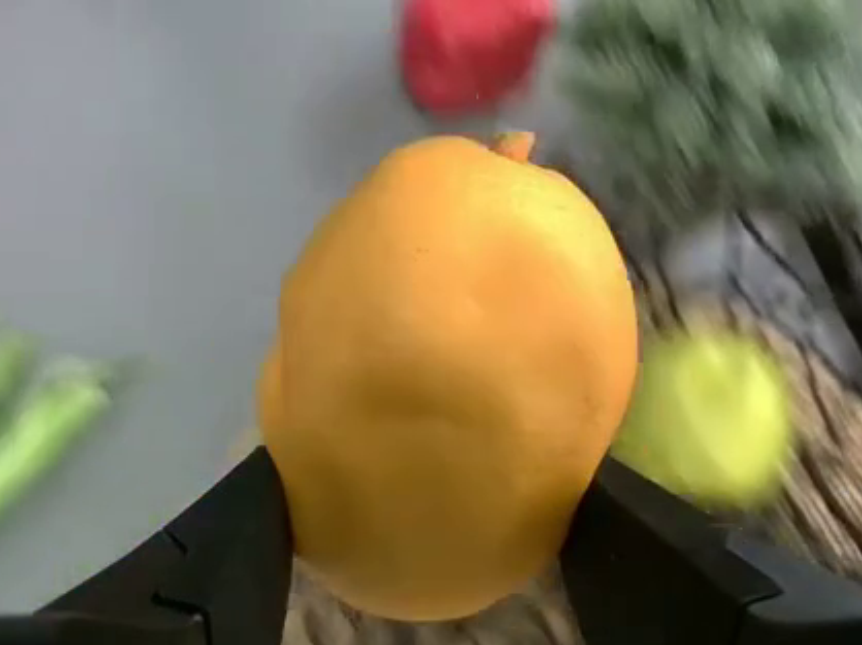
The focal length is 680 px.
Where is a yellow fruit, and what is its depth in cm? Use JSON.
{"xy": [450, 369], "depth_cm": 8.4}
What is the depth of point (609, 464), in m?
0.10
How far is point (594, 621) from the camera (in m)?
0.10
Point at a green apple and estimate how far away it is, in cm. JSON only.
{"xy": [702, 442], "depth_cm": 24.3}
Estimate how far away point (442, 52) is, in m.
0.33
